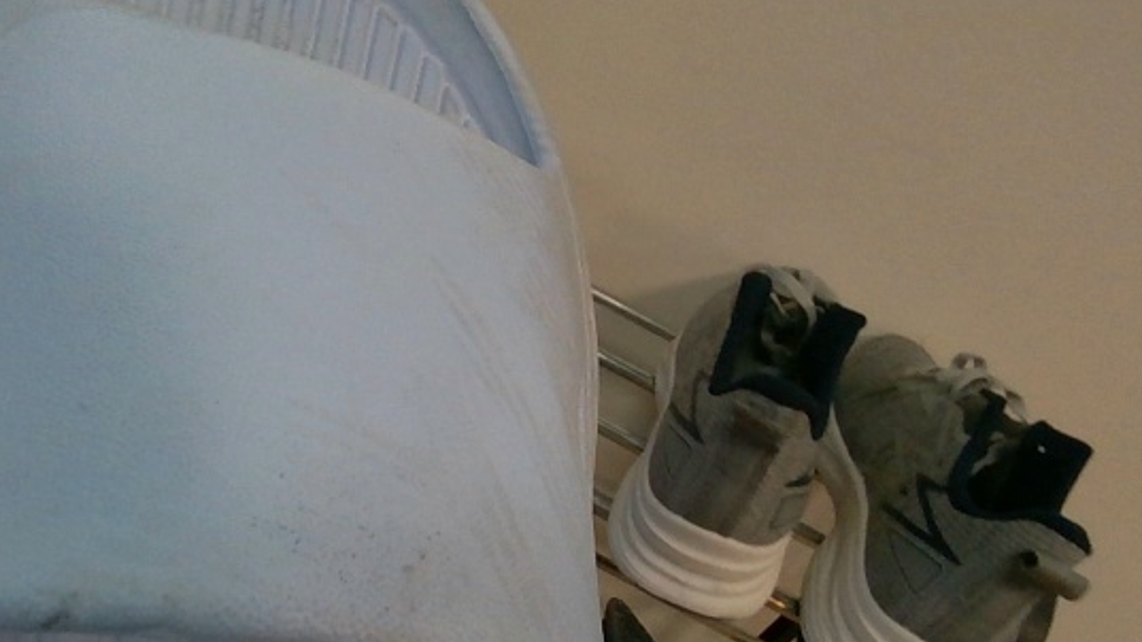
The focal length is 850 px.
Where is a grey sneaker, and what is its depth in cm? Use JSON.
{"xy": [709, 504], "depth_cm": 35.1}
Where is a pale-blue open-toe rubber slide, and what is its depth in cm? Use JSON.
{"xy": [213, 332], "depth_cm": 6.8}
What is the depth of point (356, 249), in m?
0.08
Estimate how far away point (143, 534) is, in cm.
6.0
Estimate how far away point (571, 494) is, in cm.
8.7
